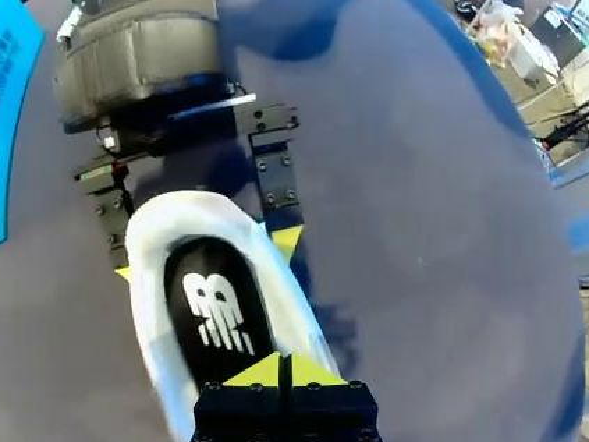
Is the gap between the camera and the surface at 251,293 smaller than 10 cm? nope
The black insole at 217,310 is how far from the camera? Around 17.1 cm.
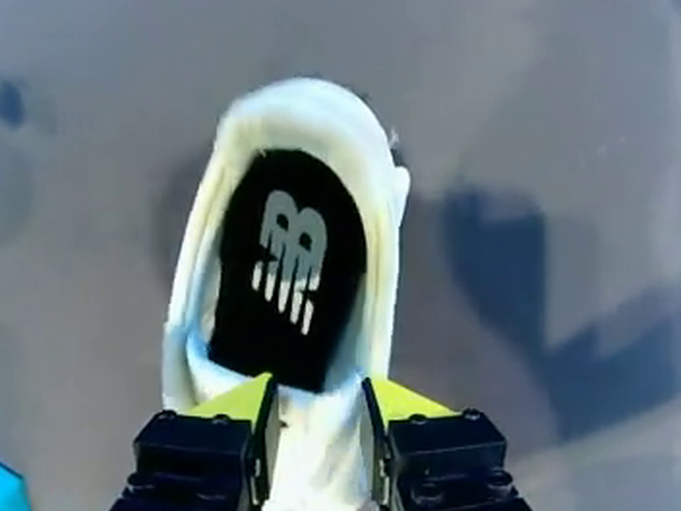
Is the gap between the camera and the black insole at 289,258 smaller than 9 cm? nope
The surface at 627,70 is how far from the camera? Around 20.7 cm.
